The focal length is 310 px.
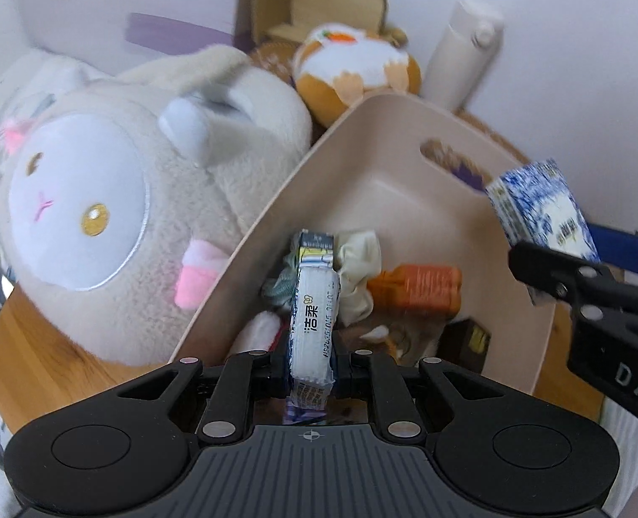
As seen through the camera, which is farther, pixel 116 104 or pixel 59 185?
pixel 116 104

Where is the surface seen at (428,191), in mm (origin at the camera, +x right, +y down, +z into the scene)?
(114, -71, 309)

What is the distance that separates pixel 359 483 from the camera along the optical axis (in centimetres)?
4.5

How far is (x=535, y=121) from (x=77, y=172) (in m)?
0.525

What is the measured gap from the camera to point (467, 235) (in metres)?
0.316

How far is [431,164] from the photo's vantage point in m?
0.281

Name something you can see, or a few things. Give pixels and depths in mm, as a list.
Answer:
- container (246,257): 179 mm
- tissue pack (313,324): 108 mm

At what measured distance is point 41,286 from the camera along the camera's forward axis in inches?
5.88

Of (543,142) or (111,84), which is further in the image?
(543,142)

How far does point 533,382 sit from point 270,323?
0.619 ft

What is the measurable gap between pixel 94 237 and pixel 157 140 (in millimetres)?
69

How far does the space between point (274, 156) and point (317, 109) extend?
10.5 centimetres

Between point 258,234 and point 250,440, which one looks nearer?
point 250,440

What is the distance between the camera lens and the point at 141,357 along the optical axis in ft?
0.556

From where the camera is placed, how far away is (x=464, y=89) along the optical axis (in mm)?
342

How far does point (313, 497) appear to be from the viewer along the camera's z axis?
42 mm

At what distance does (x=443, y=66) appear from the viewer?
0.320m

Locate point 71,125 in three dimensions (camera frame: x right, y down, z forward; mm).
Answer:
(-174, -96, 155)
